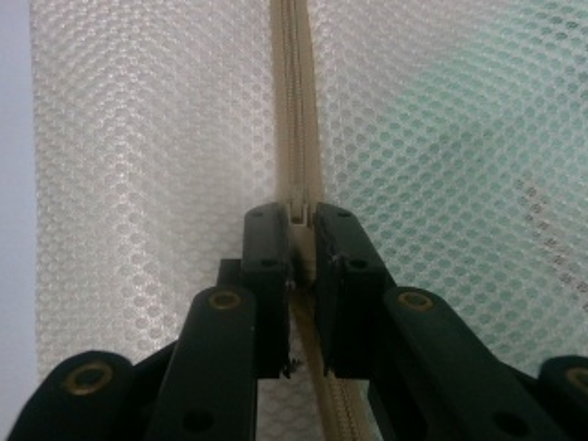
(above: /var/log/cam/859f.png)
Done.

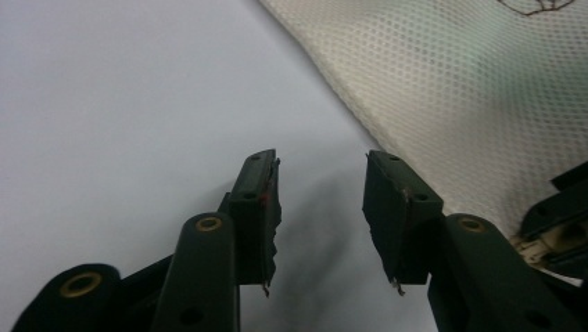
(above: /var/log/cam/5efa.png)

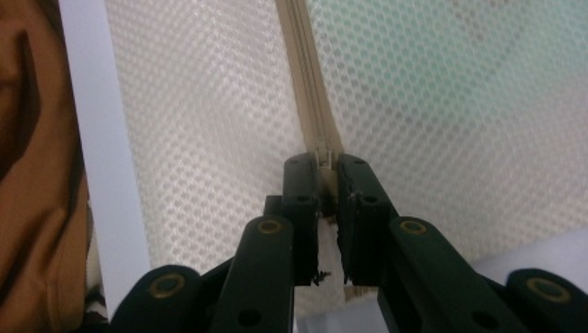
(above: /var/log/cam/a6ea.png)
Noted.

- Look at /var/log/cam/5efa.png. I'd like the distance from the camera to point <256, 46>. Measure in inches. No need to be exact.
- 7 inches
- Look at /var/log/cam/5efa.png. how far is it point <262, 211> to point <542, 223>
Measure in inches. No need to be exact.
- 4 inches
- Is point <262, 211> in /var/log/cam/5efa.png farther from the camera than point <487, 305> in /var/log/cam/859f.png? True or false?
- false
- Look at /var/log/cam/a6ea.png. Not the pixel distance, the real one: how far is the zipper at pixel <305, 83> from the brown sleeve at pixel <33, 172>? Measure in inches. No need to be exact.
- 7 inches
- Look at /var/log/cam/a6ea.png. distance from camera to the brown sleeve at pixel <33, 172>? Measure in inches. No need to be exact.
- 8 inches
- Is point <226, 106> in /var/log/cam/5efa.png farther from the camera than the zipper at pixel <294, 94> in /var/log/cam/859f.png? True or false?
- true
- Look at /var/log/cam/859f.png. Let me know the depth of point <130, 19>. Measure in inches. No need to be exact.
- 5 inches
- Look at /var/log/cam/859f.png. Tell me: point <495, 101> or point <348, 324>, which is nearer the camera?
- point <348, 324>
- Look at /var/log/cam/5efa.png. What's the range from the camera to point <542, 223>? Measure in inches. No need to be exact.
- 4 inches
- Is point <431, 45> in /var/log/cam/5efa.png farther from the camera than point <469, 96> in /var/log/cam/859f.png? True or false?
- true
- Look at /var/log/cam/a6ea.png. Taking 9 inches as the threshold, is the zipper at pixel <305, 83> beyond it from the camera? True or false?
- false
